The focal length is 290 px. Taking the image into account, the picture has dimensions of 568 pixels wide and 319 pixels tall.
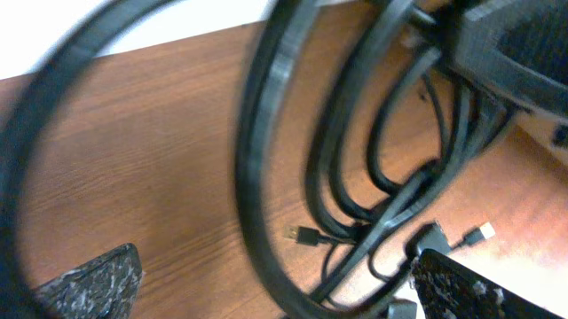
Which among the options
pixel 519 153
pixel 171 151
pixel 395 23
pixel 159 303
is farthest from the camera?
pixel 519 153

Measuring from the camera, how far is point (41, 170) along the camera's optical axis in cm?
40.0

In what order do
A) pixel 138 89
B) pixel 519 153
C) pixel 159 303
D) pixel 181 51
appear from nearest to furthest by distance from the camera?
pixel 159 303 < pixel 138 89 < pixel 181 51 < pixel 519 153

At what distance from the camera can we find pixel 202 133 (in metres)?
0.486

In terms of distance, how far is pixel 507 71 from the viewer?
96mm

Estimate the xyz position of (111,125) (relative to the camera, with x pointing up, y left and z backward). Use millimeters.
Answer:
(56, 278, -459)

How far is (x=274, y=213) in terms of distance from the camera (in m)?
0.437

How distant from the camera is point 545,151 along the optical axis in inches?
25.27

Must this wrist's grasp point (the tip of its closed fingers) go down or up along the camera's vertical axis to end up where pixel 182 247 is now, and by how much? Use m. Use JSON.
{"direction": "down", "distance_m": 0.084}

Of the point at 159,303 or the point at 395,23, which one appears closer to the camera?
the point at 395,23

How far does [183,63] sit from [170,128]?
0.516ft

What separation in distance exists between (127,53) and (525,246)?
2.637 ft

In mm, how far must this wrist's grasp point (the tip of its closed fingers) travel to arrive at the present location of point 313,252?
340

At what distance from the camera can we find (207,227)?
0.406 meters

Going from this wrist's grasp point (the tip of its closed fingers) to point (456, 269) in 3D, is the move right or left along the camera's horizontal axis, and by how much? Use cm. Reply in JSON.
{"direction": "right", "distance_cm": 4.8}

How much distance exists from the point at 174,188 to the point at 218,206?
7.1cm

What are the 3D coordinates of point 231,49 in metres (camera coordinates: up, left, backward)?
(0.235, 0.113, -0.608)

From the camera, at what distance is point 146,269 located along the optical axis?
363mm

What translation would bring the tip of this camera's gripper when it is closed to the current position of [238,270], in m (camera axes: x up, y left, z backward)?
(-0.114, 0.061, -0.289)

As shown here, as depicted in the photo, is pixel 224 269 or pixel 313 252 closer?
pixel 224 269

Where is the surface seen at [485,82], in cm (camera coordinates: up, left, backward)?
(2.6, -6.9, -9.8)

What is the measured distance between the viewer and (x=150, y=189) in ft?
1.370

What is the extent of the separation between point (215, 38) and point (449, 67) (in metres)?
0.603

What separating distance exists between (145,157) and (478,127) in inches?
17.25

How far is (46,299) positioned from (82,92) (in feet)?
1.734

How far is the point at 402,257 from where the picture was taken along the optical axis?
1.450 ft

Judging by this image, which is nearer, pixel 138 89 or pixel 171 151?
pixel 171 151
